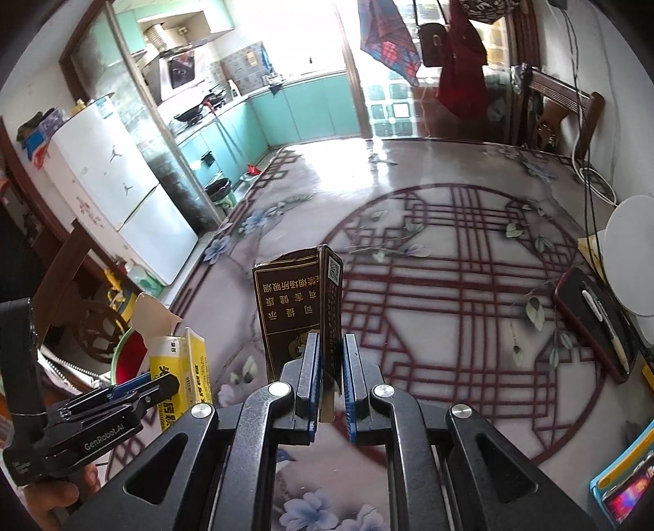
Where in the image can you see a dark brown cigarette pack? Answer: 301,315
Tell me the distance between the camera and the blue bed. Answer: This photo doesn't show any blue bed.
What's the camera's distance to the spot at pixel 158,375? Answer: Estimated at 172 mm.
